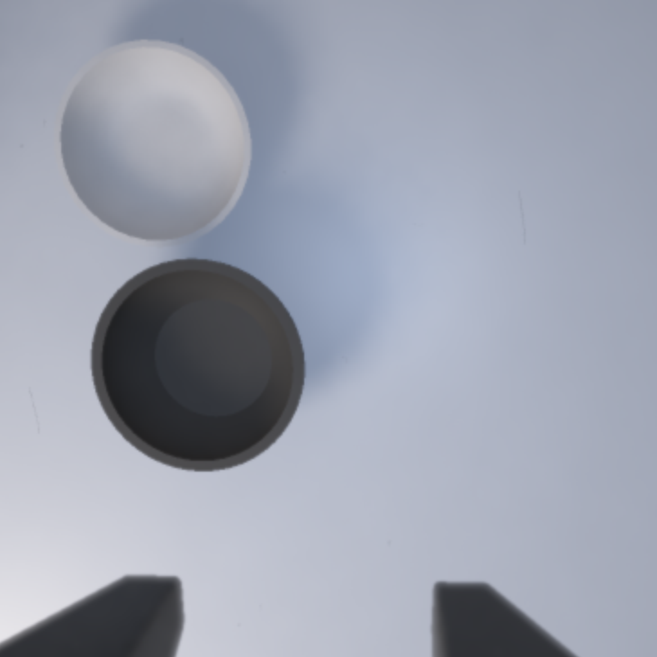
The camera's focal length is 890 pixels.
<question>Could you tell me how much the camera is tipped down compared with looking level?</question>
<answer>roughly 80 degrees</answer>
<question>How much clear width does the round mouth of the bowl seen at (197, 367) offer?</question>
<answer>roughly 8.7 cm</answer>
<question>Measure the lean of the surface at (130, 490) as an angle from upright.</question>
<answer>roughly 90 degrees</answer>
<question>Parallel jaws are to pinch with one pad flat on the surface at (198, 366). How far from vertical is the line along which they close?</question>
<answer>roughly 0 degrees</answer>
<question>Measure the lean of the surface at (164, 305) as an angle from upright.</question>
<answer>roughly 42 degrees</answer>
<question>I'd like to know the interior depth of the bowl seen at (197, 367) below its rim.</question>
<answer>roughly 2.9 cm</answer>
